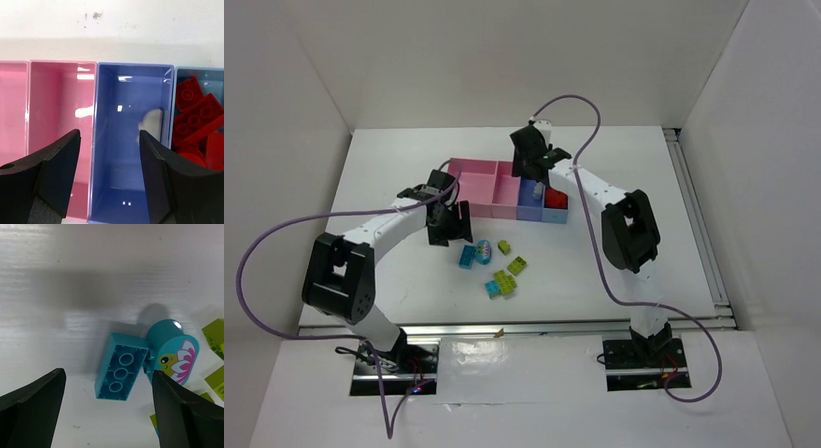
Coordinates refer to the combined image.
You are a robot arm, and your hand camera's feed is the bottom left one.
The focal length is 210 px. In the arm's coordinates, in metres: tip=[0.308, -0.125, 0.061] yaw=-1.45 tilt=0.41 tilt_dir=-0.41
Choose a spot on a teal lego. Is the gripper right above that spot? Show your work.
Teal lego: at (120, 366)
Spot straight below the gripper: (96, 343)
Offset right in the picture ≈ 0.017 m
Offset up in the picture ≈ -0.014 m
Picture right, in the arm's axes = (cos(yaw), sin(yaw)) = (cos(-1.45), sin(-1.45)) = (0.121, -0.993)
Picture up, in the arm's axes = (-sin(yaw), cos(yaw)) = (0.993, 0.121)
Move = offset right · picture right + offset up · picture up = 0.017 · (0.121, -0.993) + (-0.014) · (0.993, 0.121) = (-0.012, -0.019) m
New position = tip + move = (0.308, -0.125) + (-0.012, -0.019) = (0.296, -0.144) m
Length of the move = √((-0.012)² + (-0.019)²) = 0.022 m
Lined up (within 0.02 m)? 0.022 ≥ 0.02, so no
